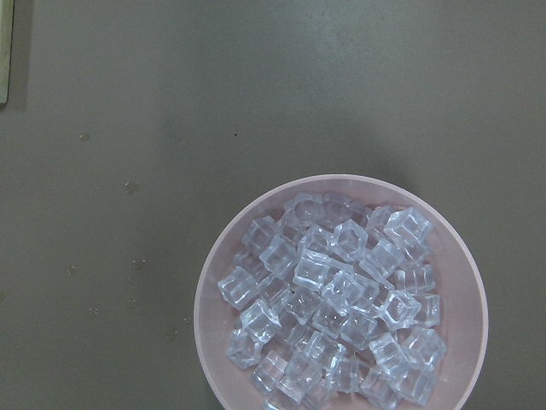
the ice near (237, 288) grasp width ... 27 millimeters
